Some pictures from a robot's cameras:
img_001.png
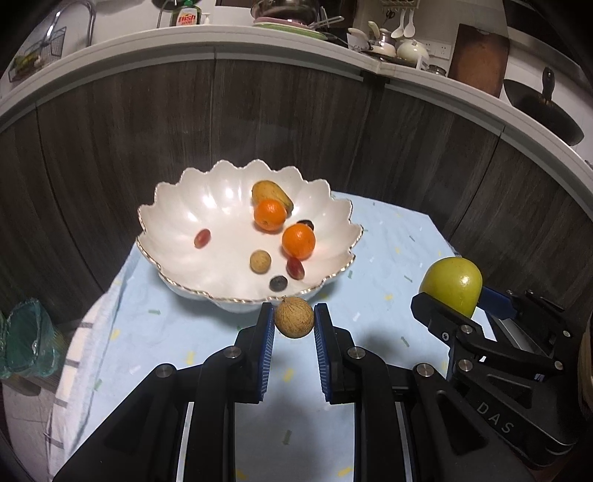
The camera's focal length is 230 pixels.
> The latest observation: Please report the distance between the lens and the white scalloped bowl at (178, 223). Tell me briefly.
Somewhere near 29.8 centimeters.
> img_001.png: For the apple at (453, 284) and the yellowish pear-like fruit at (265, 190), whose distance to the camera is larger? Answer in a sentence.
That's the yellowish pear-like fruit.
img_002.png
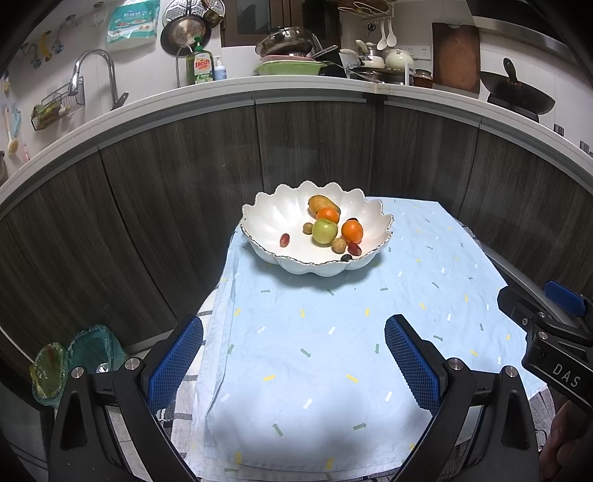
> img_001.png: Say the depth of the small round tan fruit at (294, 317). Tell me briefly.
Looks like 10.8 centimeters.
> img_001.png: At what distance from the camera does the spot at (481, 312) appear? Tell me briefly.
Approximately 27.1 centimeters.
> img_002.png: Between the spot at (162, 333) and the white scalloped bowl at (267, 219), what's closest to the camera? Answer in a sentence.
It's the white scalloped bowl at (267, 219).
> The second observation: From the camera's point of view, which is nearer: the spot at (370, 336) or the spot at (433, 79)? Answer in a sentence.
That's the spot at (370, 336).
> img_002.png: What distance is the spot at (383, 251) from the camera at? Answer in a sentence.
It's 42.1 centimeters away.
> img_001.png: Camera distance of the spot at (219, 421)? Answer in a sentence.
It's 4.5 centimeters away.
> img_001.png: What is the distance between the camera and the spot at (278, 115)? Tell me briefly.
46.0 centimeters from the camera.
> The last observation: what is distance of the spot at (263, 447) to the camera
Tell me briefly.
Looks like 17.3 centimeters.
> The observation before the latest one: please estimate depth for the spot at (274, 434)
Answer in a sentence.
The depth is 15.1 centimeters.
